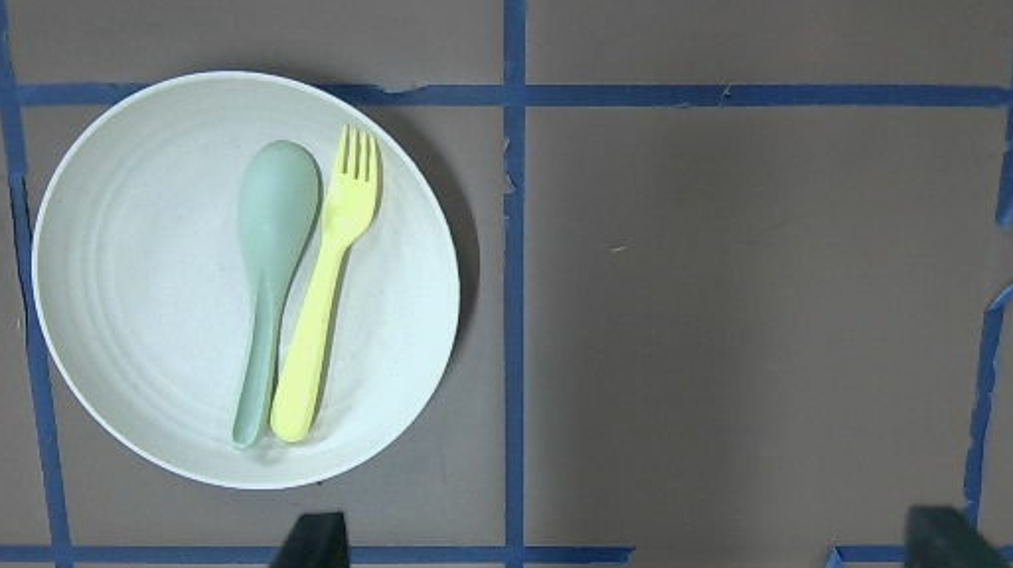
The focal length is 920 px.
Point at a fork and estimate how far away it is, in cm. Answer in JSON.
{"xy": [328, 314], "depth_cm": 44.7}
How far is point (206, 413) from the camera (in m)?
0.464
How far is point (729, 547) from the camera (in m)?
0.486
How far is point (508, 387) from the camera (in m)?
0.466
